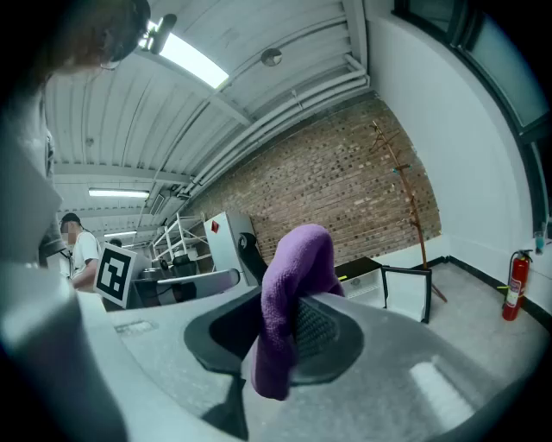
Roughly how far is the surface at 382,161 from the surface at 270,221 in the actual scene (m)?
1.71
Which is nearer in depth, the surface at 382,161 or the surface at 260,129?
surface at 382,161
What's the straight distance from the surface at 175,239 over to the surface at 387,192 (m)?
4.75
Quick one: the surface at 196,194 or the surface at 341,110, which is farther out from the camera?
surface at 196,194
Which object lies further away from the lens, the surface at 175,239 or the surface at 270,221?
surface at 175,239
what is distance of the surface at 387,192 to the camera
Give it in m.
1.26
